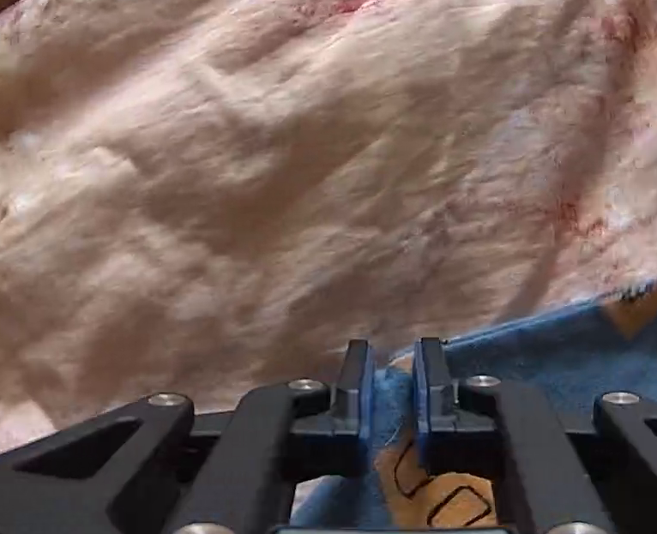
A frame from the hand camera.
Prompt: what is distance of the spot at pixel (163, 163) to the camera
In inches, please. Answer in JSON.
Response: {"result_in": 6.6}

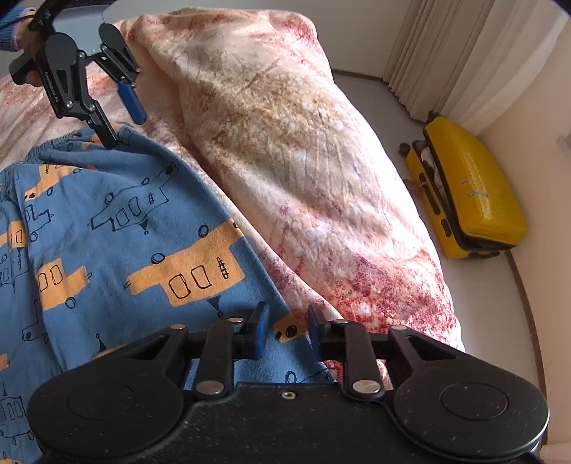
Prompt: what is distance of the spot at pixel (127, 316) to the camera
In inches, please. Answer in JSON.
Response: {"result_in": 6.2}

